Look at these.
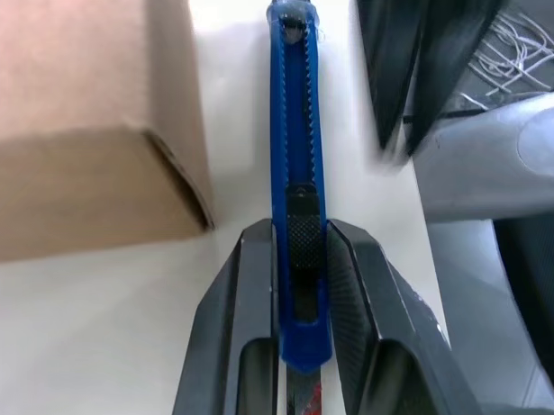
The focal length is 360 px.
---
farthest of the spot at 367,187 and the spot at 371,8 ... spot at 367,187
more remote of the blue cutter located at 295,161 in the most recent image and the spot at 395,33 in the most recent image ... blue cutter located at 295,161 in the most recent image
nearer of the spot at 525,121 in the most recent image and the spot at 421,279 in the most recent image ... spot at 421,279 in the most recent image
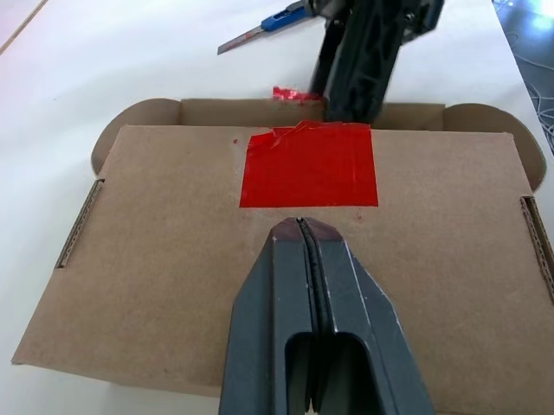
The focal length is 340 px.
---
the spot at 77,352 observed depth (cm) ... 9
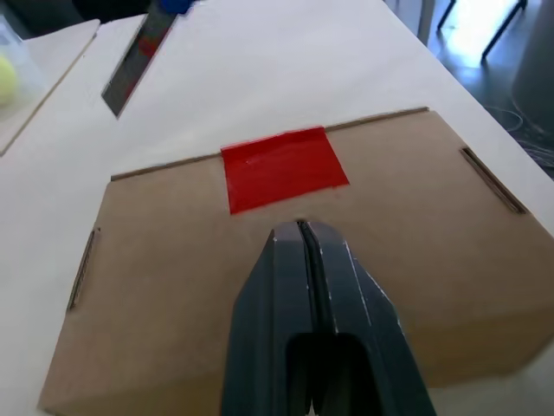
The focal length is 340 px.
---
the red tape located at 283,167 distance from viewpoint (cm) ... 13
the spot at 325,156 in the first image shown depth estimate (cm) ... 12
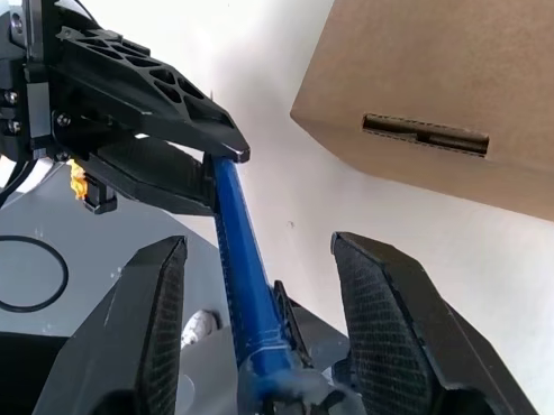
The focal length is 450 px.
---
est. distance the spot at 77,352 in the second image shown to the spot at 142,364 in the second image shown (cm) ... 2
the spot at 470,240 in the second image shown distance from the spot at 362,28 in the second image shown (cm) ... 9
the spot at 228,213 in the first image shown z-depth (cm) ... 11
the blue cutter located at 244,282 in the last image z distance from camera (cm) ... 10
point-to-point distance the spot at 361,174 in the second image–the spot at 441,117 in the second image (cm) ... 7
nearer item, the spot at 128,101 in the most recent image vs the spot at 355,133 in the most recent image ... spot at 128,101 in the most recent image
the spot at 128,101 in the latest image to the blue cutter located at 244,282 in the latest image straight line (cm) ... 7
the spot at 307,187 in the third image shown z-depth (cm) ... 12
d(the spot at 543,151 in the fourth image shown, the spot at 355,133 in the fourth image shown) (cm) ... 5
